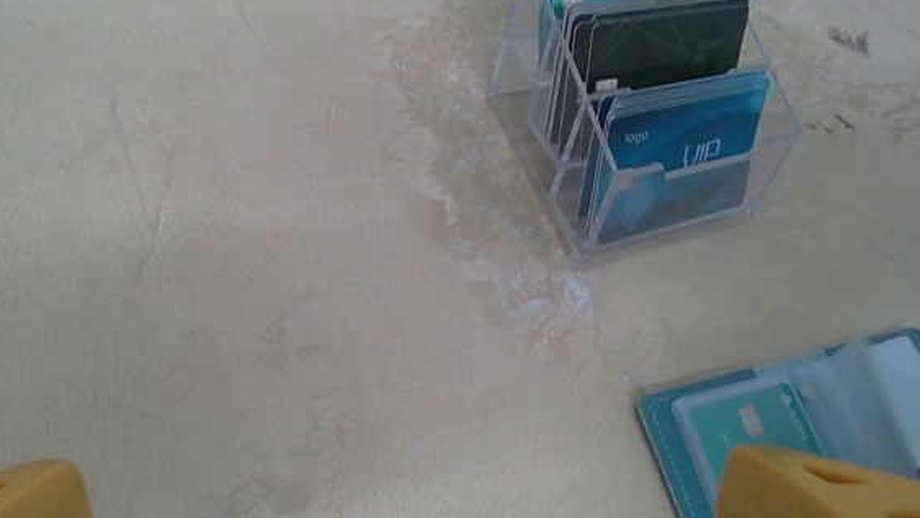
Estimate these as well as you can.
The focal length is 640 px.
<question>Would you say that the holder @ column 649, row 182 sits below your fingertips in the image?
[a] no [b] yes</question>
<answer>[a] no</answer>
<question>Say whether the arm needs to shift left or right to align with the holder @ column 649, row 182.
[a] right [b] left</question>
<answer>[a] right</answer>
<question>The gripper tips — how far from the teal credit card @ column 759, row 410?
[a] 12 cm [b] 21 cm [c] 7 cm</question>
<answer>[b] 21 cm</answer>
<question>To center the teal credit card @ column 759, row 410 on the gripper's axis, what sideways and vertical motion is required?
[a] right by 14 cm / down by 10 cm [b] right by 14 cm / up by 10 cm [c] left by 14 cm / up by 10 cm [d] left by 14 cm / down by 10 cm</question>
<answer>[a] right by 14 cm / down by 10 cm</answer>
